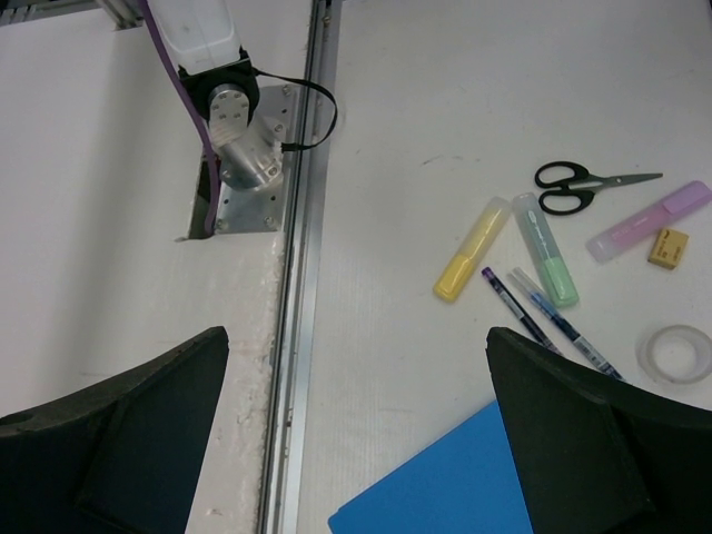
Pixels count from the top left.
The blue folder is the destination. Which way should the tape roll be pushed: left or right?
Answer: Left
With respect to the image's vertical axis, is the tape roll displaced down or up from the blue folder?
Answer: Up
